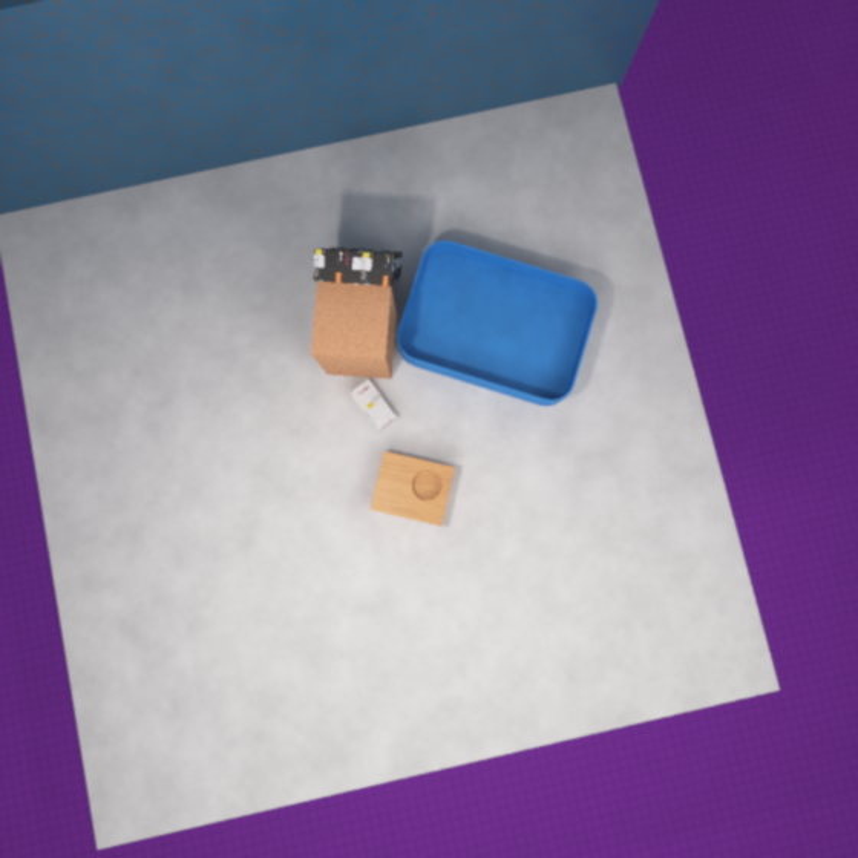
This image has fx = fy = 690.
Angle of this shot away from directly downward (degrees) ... 6
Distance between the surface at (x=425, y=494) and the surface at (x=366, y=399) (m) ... 0.176
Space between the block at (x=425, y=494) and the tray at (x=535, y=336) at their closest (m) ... 0.138
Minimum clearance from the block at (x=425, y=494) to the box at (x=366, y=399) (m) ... 0.034
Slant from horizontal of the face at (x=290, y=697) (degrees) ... 0
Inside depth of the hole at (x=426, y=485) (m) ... 0.013
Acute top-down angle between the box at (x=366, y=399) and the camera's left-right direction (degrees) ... 53
